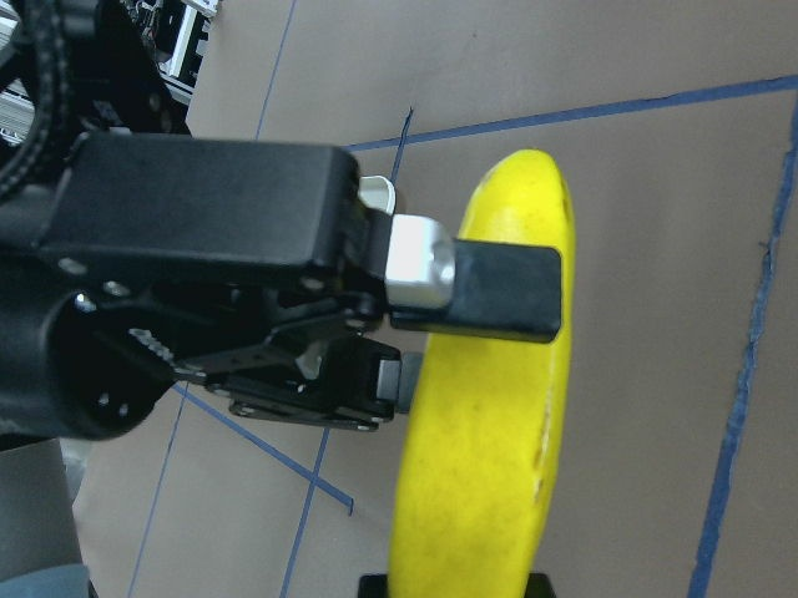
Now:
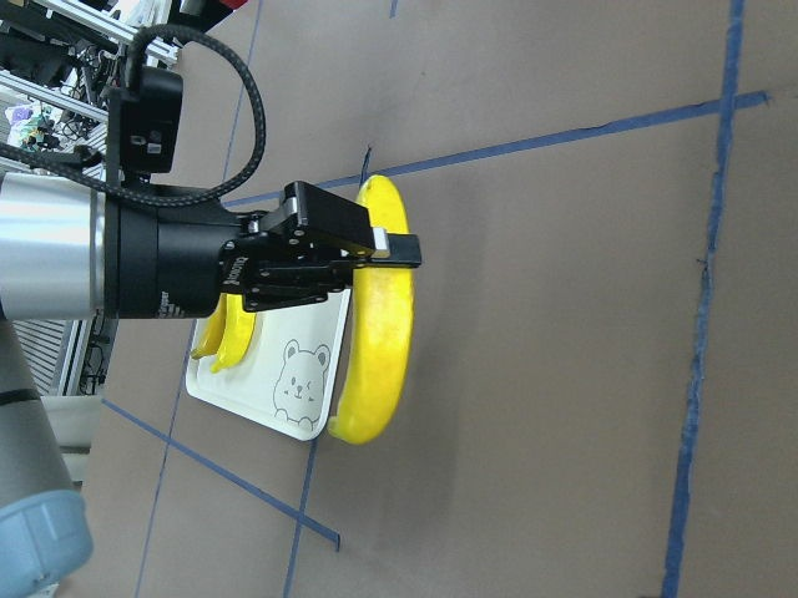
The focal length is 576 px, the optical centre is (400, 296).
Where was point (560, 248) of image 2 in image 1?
[609, 223]
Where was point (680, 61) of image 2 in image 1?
[757, 32]
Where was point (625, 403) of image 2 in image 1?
[667, 387]
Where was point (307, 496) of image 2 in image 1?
[322, 458]
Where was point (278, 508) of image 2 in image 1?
[292, 469]
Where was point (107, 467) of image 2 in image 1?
hidden
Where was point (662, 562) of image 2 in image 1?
[694, 552]
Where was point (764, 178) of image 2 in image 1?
out of view
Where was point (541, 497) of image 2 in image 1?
[568, 477]
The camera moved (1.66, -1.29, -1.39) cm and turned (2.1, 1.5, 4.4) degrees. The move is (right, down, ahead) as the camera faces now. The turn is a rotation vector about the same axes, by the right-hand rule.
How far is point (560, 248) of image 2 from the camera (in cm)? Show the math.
In image 1: (609, 223)
Lens distortion: small
Without the rotation = (609, 223) rotated by (-2.1, -1.5, -4.4) degrees = (586, 230)
Shift in x = 586 - 560 = 26 px
Pixels from centre = 586 - 400 = 186 px
Depth = (focal length * move right - pixels from centre * move ahead) / shift = (576 * 1.66 - 186 * (-1.39)) / 26 = (956.16 - (-258.54)) / 26 = 1214.7 / 26 = 46.7 cm
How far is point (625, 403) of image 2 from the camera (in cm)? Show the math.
In image 1: (667, 387)
Lens distortion: small
Without the rotation = (667, 387) rotated by (-2.1, -1.5, -4.4) degrees = (657, 387)
Shift in x = 657 - 625 = 32 px
Pixels from centre = 657 - 400 = 257 px
Depth = (focal length * move right - pixels from centre * move ahead) / shift = (576 * 1.66 - 257 * (-1.39)) / 32 = (956.16 - (-357.23)) / 32 = 1313.39 / 32 = 41.0 cm
